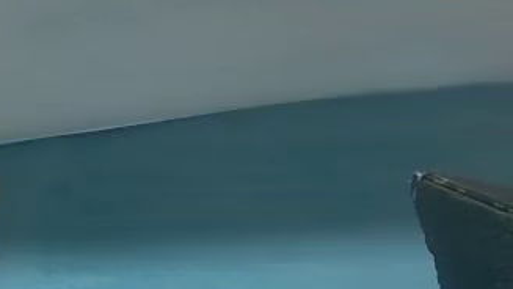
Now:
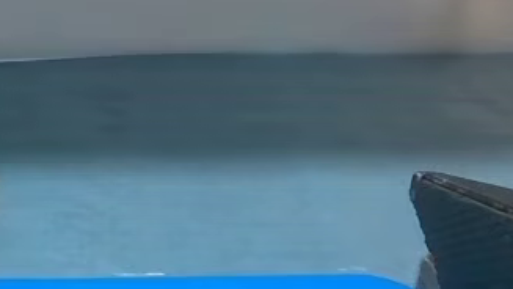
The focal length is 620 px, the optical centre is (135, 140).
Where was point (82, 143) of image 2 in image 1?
[224, 221]
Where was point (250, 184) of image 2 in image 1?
[417, 264]
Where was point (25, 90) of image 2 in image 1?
[157, 157]
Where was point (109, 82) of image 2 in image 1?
[242, 141]
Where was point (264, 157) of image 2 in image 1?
hidden
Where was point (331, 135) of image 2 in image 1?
hidden
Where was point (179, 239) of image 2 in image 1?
out of view
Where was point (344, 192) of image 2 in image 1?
out of view
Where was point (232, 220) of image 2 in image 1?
out of view
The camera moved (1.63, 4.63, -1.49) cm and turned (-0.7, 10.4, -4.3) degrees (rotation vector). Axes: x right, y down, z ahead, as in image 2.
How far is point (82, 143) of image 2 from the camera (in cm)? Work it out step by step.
In image 1: (224, 221)
Lens distortion: small
Without the rotation = (224, 221) rotated by (0.7, -10.4, 4.3) degrees = (105, 215)
Shift in y = 215 - 143 = 72 px
Pixels from centre = 215 - 140 = 75 px
Depth = (focal length * move down - pixels from centre * move ahead) / shift = (620 * 4.63 - 75 * (-1.49)) / 72 = (2870.6 - (-111.75)) / 72 = 2982.35 / 72 = 41.4 cm
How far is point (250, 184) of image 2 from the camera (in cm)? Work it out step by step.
In image 1: (417, 264)
Lens distortion: small
Without the rotation = (417, 264) rotated by (0.7, -10.4, 4.3) degrees = (281, 264)
Shift in y = 264 - 184 = 80 px
Pixels from centre = 264 - 140 = 124 px
Depth = (focal length * move down - pixels from centre * move ahead) / shift = (620 * 4.63 - 124 * (-1.49)) / 80 = (2870.6 - (-184.76)) / 80 = 3055.36 / 80 = 38.2 cm
